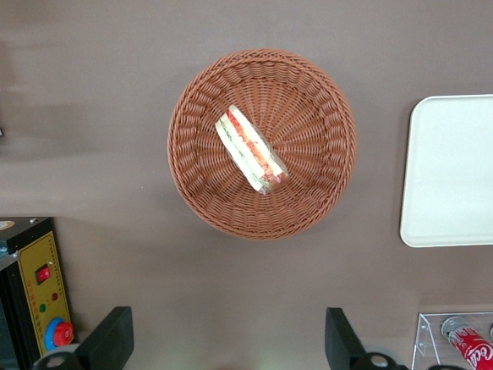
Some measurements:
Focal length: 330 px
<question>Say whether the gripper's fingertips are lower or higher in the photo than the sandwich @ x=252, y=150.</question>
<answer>In the photo, the gripper's fingertips appear lower than the sandwich @ x=252, y=150.</answer>
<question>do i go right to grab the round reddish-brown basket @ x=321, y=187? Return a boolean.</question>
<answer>True</answer>
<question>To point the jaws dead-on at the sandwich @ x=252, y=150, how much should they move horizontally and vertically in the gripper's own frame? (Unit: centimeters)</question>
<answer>You'd move 0.9 cm right and 8.2 cm up.</answer>
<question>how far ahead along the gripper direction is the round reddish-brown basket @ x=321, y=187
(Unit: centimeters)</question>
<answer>39.4 cm more.</answer>
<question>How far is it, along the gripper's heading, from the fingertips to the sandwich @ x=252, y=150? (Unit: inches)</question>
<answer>12.6 in in the pointing direction.</answer>
